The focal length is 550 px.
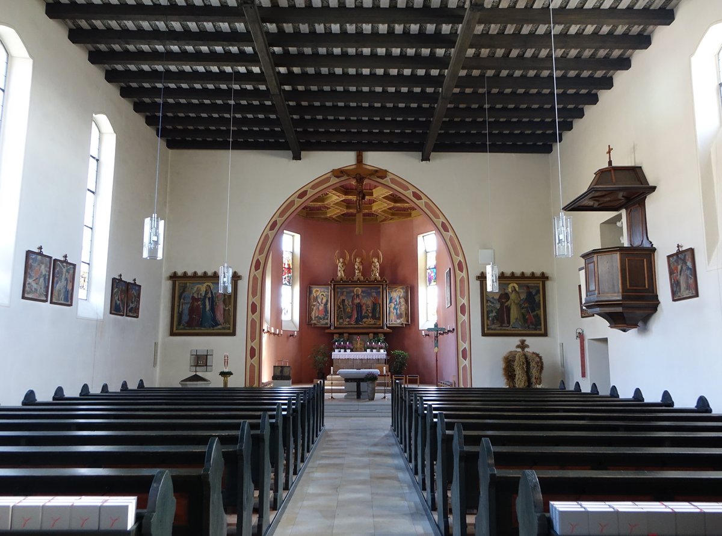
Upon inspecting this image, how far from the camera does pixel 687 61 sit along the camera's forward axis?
7.92 m

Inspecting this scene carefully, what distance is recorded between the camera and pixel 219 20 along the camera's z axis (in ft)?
27.2

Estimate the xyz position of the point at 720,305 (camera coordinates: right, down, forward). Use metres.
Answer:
(4.56, 0.48, 7.01)

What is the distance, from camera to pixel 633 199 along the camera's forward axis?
9.18 metres

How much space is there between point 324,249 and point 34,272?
12.5 metres

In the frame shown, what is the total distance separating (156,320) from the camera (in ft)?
42.3

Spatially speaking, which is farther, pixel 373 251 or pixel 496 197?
pixel 373 251

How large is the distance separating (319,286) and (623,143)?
11.3 meters

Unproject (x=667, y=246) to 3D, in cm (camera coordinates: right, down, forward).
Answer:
(463, -33, 835)

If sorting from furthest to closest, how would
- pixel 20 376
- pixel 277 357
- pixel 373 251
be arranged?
pixel 373 251, pixel 277 357, pixel 20 376

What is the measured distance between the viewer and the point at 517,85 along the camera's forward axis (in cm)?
1057

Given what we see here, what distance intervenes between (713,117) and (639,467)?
6070 millimetres

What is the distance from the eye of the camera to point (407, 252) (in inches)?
771

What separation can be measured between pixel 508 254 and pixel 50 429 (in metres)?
11.0

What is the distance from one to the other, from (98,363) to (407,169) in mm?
8165

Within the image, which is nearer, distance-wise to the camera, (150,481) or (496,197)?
(150,481)

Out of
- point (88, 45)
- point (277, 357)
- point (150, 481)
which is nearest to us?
point (150, 481)

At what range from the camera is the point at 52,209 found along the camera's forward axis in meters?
8.68

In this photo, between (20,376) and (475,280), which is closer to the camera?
(20,376)

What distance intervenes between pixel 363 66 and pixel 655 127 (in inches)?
194

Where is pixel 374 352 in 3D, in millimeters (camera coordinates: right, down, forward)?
(419, 2609, 17109)

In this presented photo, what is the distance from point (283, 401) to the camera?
21.8 feet

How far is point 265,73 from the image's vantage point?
31.2 feet
